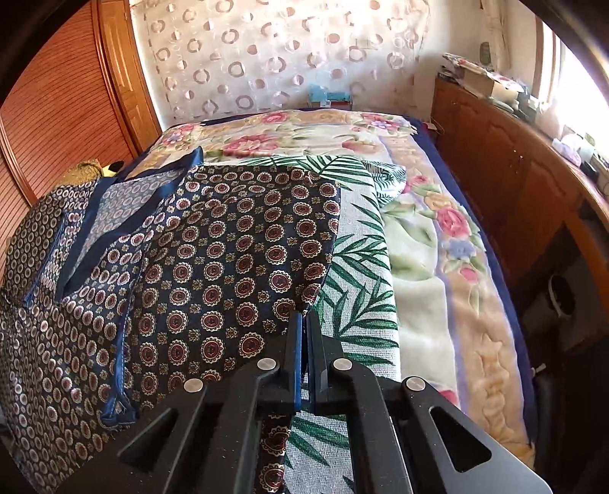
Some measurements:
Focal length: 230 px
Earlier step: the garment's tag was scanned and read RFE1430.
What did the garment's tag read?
The garment's tag read RFE1430.
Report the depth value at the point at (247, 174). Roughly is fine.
Approx. 24 centimeters
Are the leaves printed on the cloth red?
No, the leaves printed on the cloth are green.
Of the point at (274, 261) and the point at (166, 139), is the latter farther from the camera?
Yes
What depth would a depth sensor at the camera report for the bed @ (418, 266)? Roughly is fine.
Approx. 47 centimeters
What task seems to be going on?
Folding clothes.
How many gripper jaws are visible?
Two gripper jaws are visible.
